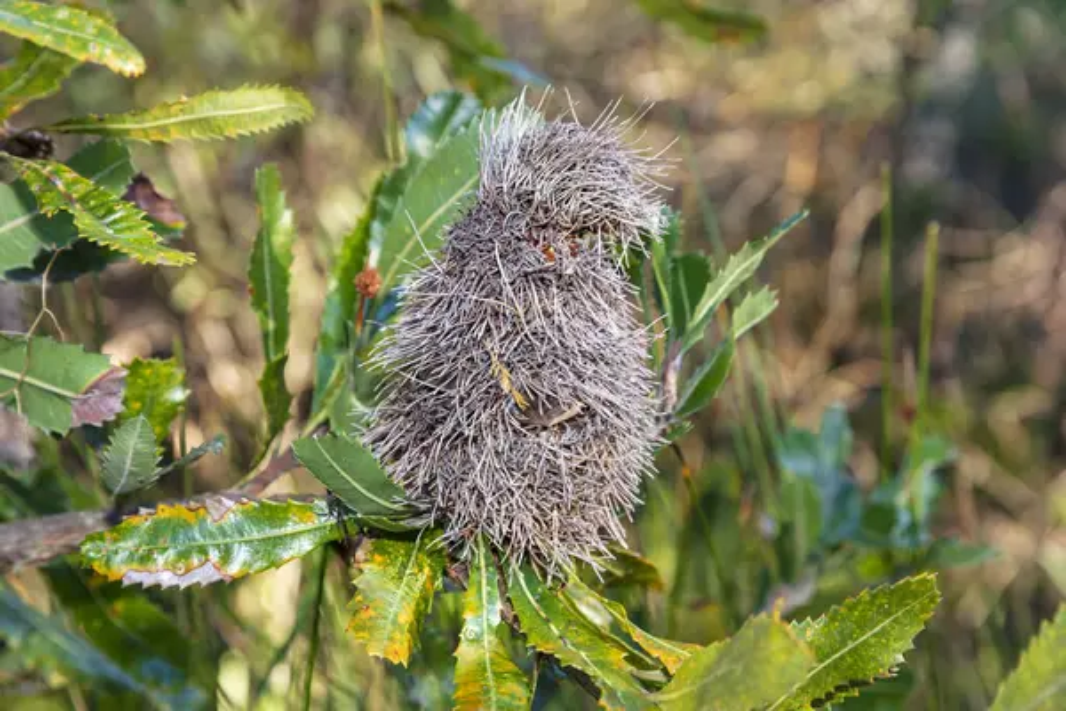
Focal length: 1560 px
### Looking at the picture, what's the actual width of the serrated green leaf at (201, 118)? Reply in plain English.
Just about 1.3 centimeters.

### Width across the grey bristly seed cone, please. Reply in plain English.
Around 7.5 centimeters, I'd say.

### bigger one? the serrated green leaf at (201, 118) vs the grey bristly seed cone
Reply in plain English.
the grey bristly seed cone

